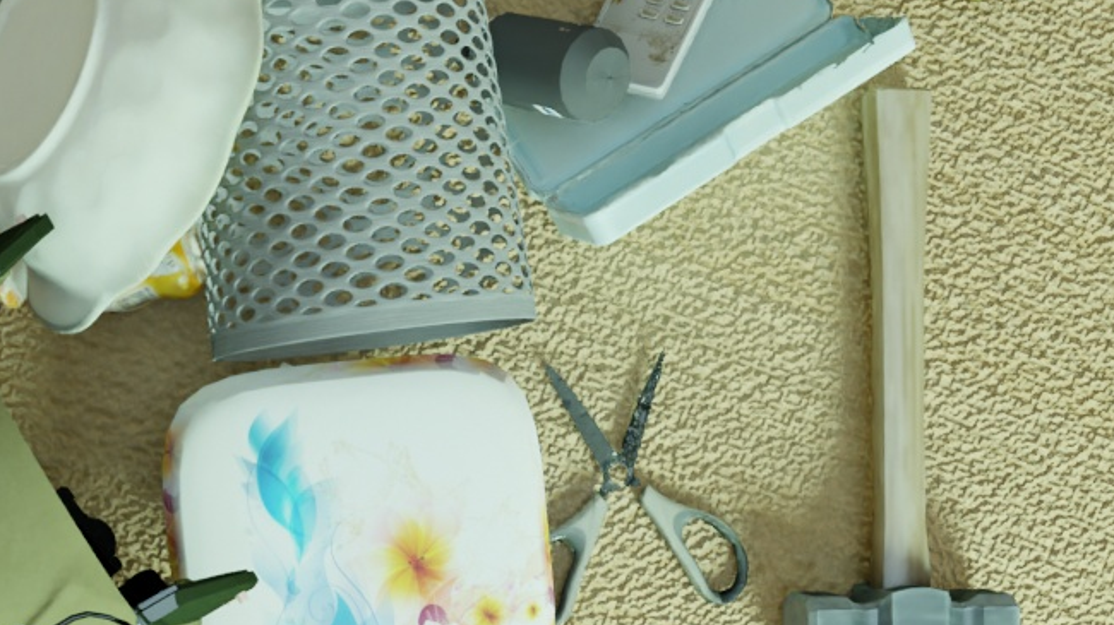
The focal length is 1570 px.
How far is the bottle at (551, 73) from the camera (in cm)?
78.8
